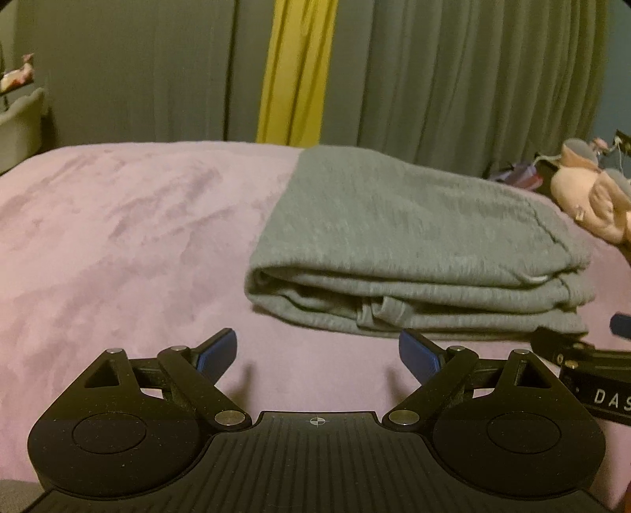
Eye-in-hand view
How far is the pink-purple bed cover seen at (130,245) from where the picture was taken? Roughly 0.257 meters from the viewpoint.
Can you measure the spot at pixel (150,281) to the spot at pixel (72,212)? roughly 0.207 meters
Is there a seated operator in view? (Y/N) N
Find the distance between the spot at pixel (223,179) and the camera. Looks like 0.381 meters.
